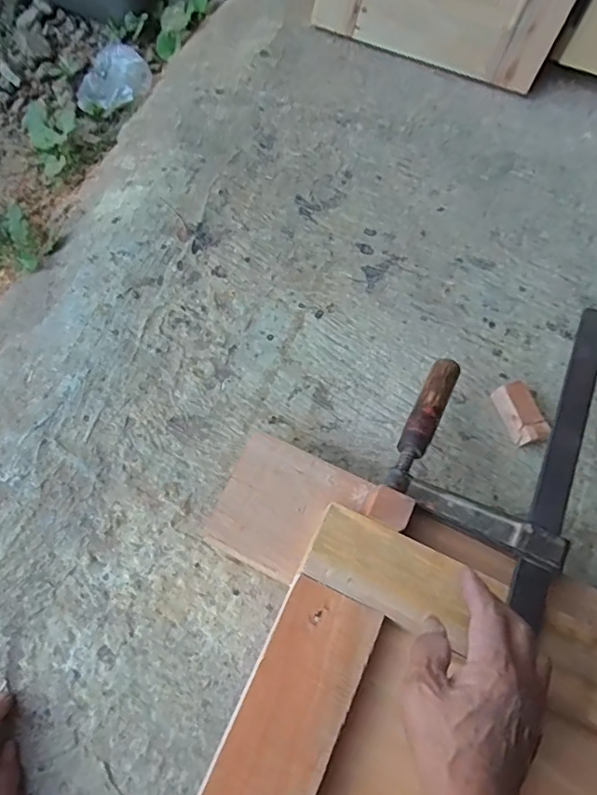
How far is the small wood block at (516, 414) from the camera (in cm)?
59.4
